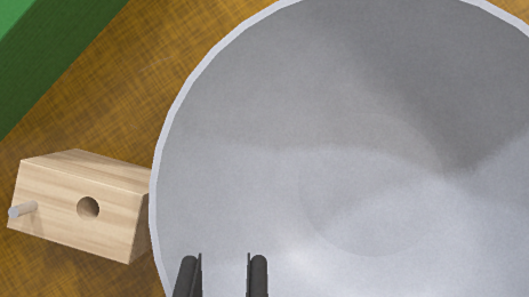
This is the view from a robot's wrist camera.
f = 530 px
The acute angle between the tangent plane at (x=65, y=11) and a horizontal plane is 90 deg.
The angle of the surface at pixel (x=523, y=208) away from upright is 41 deg.
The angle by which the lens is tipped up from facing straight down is 12 deg.
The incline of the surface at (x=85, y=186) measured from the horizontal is 1 deg.
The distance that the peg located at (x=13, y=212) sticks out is 1.4 centimetres.
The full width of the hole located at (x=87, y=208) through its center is 1.1 centimetres.
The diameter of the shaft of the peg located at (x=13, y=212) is 0.5 centimetres.
